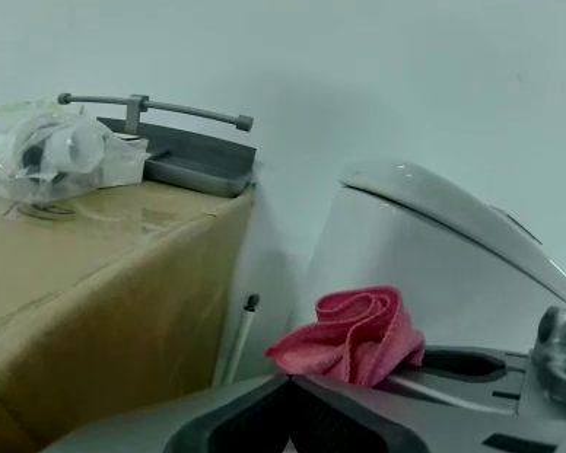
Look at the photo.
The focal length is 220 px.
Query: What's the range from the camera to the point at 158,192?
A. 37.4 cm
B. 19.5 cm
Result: B
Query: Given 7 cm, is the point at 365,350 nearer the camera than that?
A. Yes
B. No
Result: B
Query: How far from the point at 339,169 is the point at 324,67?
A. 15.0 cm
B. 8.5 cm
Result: A
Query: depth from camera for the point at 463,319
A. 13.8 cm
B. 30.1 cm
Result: A
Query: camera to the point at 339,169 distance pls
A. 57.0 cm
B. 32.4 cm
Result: B
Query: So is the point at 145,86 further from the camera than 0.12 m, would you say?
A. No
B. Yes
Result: B
